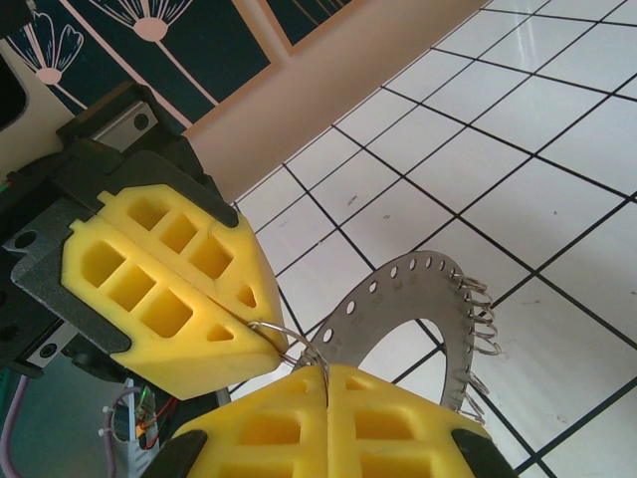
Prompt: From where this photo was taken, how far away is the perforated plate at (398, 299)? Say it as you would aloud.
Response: Thirteen centimetres.

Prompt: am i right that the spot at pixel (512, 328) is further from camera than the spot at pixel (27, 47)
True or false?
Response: False.

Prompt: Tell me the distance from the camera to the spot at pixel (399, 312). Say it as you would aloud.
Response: Thirteen centimetres.

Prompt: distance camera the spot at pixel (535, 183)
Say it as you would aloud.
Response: Thirty-eight centimetres.

